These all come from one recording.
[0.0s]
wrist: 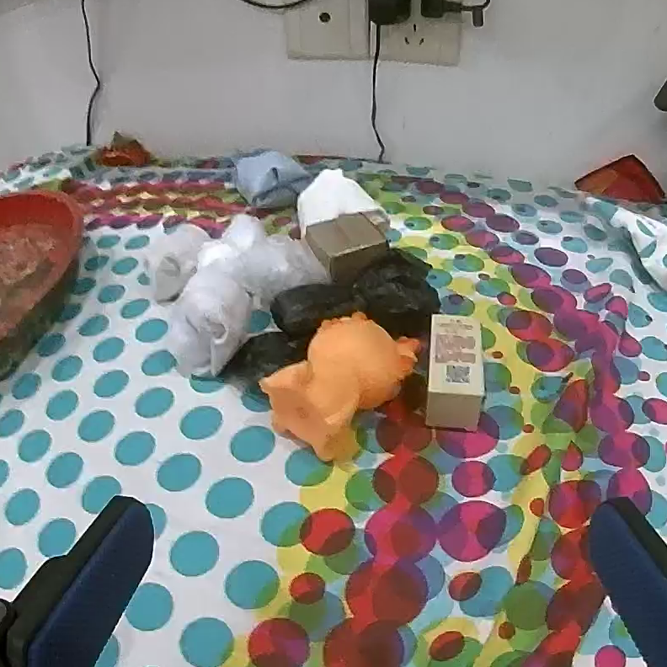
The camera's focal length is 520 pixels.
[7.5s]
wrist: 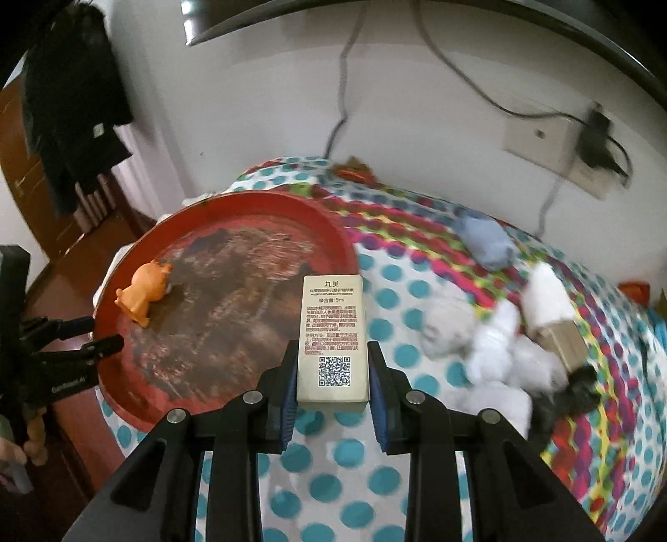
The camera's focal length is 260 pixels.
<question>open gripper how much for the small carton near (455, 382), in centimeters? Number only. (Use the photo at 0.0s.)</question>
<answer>3.0</answer>
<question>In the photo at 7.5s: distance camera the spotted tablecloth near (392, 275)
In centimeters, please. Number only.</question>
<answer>27.4</answer>
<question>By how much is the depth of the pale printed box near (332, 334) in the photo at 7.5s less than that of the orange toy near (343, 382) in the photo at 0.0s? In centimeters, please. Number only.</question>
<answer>14.2</answer>
